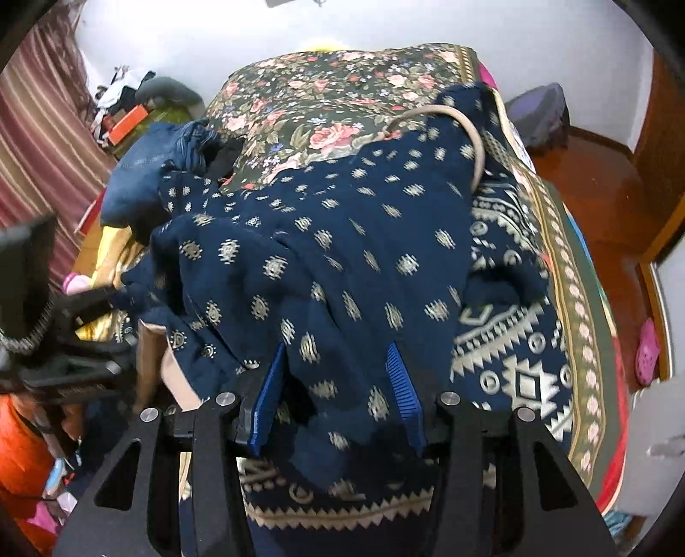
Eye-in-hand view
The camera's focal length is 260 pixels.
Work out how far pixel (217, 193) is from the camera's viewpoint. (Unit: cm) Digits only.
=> 25.6
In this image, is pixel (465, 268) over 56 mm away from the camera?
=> yes
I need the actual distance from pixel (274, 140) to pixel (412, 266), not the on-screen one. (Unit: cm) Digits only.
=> 32.9
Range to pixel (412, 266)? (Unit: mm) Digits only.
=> 130
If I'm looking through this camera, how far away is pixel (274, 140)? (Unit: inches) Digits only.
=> 13.8
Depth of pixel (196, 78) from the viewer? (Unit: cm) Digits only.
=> 114.8
